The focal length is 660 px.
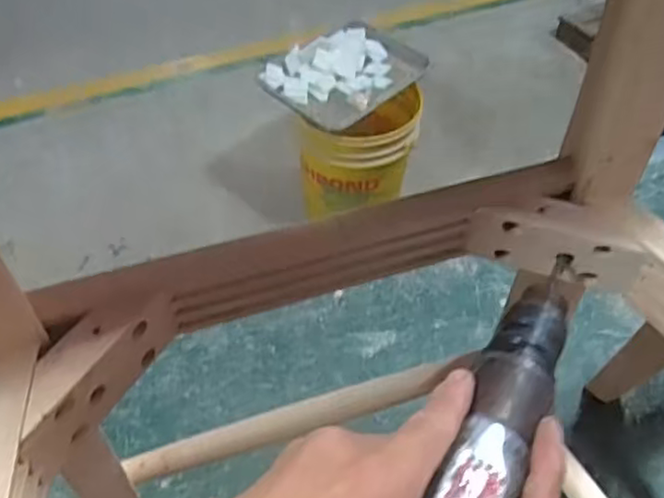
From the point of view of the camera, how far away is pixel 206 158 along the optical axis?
2.141 meters

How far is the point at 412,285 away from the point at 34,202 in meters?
1.508

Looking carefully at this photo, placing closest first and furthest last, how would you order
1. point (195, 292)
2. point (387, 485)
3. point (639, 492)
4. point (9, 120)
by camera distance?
point (387, 485) < point (195, 292) < point (639, 492) < point (9, 120)

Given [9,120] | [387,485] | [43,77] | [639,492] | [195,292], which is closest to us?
[387,485]

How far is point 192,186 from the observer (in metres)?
2.141

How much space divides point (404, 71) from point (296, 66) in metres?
0.289

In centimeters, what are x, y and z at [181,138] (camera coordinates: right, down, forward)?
(-48.5, -35.5, 213.3)

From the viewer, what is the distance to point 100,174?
6.784ft

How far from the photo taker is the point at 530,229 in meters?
0.372

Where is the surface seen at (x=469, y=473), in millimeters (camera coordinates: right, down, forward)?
(55, 90, 265)

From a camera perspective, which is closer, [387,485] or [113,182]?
[387,485]

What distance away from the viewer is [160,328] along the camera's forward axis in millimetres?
338

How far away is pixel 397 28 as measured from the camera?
8.314ft

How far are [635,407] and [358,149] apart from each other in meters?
1.015

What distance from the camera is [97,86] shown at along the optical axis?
220.2 cm

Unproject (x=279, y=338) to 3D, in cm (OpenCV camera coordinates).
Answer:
(-6.2, 10.7, 78.9)

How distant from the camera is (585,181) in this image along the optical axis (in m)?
0.373

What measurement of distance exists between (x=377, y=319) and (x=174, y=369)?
24.8cm

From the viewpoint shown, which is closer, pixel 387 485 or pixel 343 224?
pixel 387 485

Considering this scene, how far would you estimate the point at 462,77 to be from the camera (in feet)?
8.576

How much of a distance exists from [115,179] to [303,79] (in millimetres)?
758

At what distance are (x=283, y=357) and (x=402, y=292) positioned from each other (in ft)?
0.571

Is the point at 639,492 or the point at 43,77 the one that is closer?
the point at 639,492
